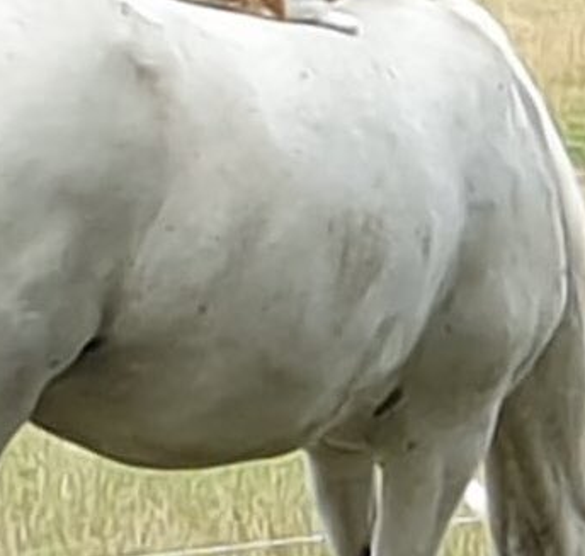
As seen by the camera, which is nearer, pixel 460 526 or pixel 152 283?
pixel 152 283

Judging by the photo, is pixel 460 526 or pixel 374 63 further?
pixel 460 526

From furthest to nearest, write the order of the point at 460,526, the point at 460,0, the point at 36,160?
the point at 460,526
the point at 460,0
the point at 36,160

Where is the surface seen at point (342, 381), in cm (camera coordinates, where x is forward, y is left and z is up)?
(853, -7, -14)

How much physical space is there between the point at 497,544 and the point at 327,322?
1378 mm

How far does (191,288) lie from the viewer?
805 cm

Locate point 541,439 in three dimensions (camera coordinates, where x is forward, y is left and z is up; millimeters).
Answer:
(9558, -365, -236)

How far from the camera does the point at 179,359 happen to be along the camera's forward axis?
8155 millimetres

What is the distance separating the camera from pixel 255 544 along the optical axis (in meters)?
11.7

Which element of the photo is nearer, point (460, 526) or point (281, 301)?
point (281, 301)

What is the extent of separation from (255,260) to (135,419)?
1.01ft

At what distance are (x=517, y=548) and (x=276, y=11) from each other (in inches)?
34.9

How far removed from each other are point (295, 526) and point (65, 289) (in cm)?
496

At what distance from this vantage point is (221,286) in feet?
26.6

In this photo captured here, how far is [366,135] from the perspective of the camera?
8.44 metres

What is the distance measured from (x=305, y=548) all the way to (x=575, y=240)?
102 inches

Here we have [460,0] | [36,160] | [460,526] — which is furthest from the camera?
[460,526]

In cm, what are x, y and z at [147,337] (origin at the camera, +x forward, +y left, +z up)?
(807, 18, -7)

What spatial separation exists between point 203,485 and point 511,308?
15.9 ft

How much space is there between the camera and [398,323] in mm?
8581

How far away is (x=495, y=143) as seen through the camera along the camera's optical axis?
8.90 metres

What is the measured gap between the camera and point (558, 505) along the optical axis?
9572 mm

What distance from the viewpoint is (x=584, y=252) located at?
30.7ft
